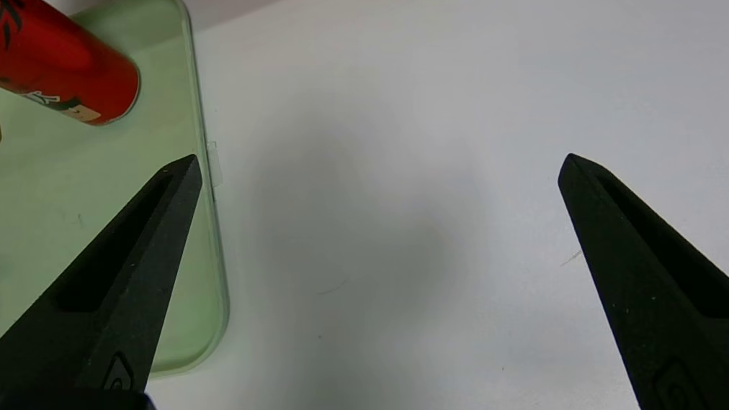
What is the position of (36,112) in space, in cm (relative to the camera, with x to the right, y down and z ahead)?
(-25.0, -7.0, 34.0)

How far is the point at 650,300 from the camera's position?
0.296ft

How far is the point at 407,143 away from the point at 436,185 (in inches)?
1.22

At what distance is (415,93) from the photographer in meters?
0.286

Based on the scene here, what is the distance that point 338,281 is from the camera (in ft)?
0.897

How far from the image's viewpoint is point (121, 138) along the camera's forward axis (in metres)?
0.319

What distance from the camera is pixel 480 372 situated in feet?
0.815

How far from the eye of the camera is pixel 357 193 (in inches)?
11.07

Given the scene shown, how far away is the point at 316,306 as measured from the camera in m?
0.273

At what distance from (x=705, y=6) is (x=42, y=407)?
33.4cm

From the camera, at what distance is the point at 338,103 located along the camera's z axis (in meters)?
0.295

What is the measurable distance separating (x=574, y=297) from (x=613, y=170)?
71mm

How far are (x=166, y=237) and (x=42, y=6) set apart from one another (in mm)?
232

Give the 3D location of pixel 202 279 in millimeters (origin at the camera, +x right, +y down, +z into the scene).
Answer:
(-102, 47, 291)

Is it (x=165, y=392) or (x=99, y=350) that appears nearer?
(x=99, y=350)

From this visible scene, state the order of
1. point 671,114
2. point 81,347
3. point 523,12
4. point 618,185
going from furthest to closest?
1. point 523,12
2. point 671,114
3. point 618,185
4. point 81,347

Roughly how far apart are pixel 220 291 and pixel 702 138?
0.278 metres

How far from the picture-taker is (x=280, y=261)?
28.3 cm

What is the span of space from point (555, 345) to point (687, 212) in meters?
0.094

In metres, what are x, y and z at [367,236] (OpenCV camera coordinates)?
(0.001, 0.018, 0.275)

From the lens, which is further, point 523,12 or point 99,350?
point 523,12

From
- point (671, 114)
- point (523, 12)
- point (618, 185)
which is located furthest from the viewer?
point (523, 12)

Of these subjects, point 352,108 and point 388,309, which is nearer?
point 388,309
